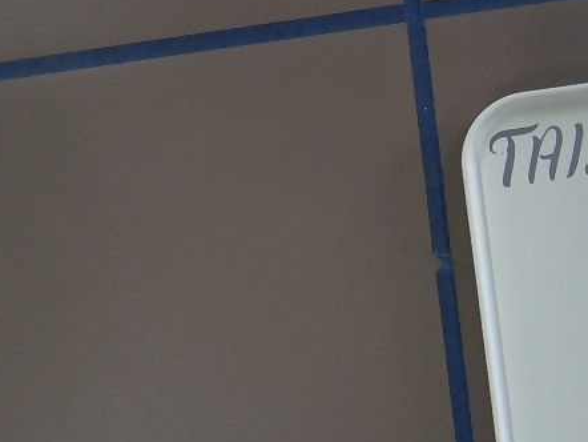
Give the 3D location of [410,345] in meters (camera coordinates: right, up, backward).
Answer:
(0.065, -0.070, -0.343)

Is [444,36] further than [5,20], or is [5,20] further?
[5,20]

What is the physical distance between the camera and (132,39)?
34.7 centimetres

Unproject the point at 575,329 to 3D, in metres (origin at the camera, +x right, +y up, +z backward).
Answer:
(0.154, -0.059, -0.329)

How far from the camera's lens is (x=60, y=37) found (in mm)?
352

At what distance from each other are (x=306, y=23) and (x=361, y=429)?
0.228 m

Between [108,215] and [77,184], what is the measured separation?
24mm

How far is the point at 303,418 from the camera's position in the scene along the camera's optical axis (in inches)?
13.94

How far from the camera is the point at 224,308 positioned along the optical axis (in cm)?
35.4

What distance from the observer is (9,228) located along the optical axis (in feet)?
1.196

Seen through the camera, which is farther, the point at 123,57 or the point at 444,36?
the point at 123,57

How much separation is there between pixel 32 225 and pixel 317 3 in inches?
8.00

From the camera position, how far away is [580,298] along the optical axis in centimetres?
32.8

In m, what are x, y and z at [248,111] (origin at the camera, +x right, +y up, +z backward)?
(-0.025, 0.061, -0.343)

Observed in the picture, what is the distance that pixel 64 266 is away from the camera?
363 millimetres

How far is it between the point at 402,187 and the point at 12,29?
0.767 feet

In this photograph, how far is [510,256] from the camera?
33.0 centimetres

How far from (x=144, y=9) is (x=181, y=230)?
0.123m

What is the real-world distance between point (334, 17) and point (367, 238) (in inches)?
4.78

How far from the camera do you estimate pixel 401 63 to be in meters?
0.331
